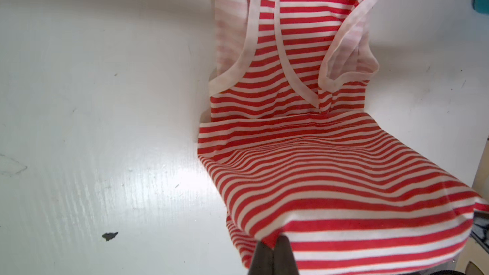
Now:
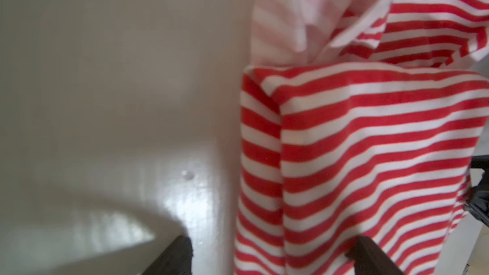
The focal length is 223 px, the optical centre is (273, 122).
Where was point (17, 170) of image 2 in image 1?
out of view
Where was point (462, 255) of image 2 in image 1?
hidden
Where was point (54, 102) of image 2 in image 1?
out of view
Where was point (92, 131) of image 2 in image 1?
out of view
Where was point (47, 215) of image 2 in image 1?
out of view
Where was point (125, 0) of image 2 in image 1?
out of view
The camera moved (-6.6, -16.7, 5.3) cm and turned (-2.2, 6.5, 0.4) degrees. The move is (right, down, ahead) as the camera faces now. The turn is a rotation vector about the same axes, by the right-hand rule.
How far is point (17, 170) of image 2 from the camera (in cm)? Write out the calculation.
Same point in image 1: out of view, so can't triangulate
Estimated depth ≈ 6.3 cm
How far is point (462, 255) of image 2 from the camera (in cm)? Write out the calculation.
Same point in image 1: hidden, so can't triangulate
Estimated depth ≈ 48.4 cm
